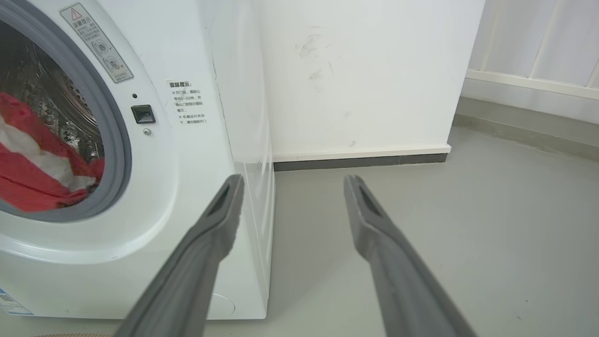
Tell me the distance between the surface at x=473, y=138 and the surface at x=533, y=121.
around 11.3 in
Taking 100 in as the threshold, is the surface at x=464, y=86 beyond it from the camera? True or false?
false
Depth of the surface at x=97, y=207 from the viewer?
around 14.3 in
how far away is the surface at x=544, y=71 from the camera in this shot
around 44.2 in
